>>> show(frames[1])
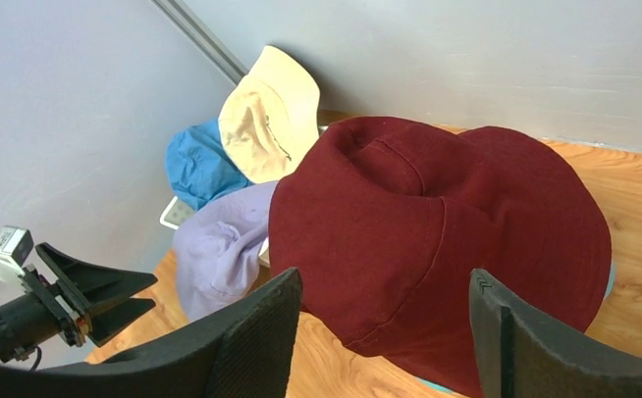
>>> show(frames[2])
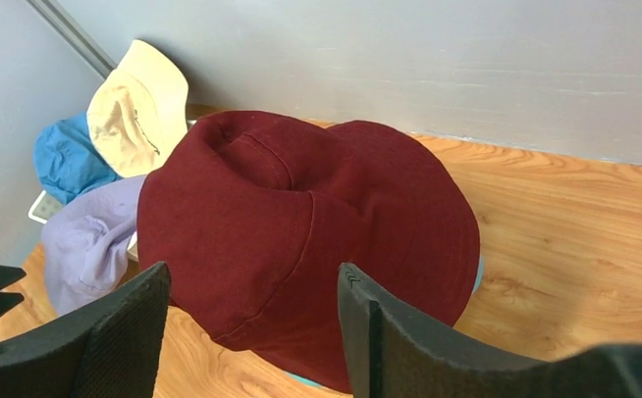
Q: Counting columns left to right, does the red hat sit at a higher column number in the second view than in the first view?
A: no
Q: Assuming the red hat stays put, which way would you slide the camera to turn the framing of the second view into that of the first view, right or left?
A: left
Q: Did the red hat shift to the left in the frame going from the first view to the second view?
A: yes
